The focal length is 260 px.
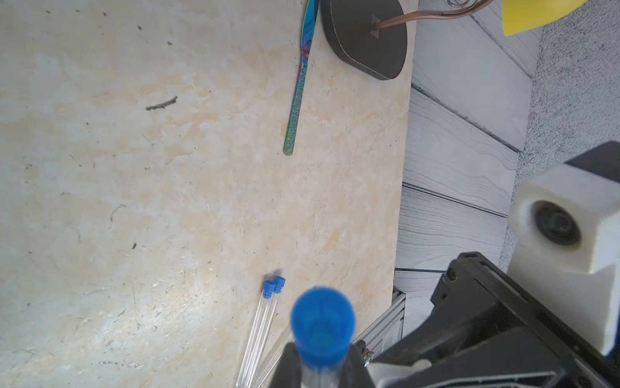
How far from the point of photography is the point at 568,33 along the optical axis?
458 millimetres

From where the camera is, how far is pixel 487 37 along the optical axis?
53.1 centimetres

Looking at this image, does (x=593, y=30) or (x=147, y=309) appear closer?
(x=147, y=309)

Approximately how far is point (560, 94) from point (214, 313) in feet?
2.189

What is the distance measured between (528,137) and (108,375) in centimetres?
72.5

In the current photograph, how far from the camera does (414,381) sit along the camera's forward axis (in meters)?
0.113

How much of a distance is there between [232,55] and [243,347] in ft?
1.117

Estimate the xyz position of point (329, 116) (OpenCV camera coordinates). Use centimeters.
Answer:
(3.1, -11.1, 40.5)

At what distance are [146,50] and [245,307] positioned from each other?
28.6 centimetres

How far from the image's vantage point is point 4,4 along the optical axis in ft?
0.561

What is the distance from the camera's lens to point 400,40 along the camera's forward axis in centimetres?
48.1

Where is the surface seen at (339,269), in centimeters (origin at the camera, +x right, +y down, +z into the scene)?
(5.7, 13.6, 49.3)

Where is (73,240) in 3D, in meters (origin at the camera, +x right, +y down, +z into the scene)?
(-0.189, 0.035, 0.210)

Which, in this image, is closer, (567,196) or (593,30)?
(567,196)

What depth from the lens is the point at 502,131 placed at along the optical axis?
537 millimetres

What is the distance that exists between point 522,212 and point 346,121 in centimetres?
34.9

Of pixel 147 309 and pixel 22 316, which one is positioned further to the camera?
pixel 147 309

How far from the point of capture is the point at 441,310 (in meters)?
0.137

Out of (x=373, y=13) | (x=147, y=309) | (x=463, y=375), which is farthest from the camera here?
(x=373, y=13)

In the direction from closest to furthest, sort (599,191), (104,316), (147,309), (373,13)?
(599,191), (104,316), (147,309), (373,13)

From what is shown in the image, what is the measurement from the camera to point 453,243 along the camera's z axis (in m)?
0.636

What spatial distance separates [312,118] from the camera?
0.381m

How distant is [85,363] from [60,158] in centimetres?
16.6
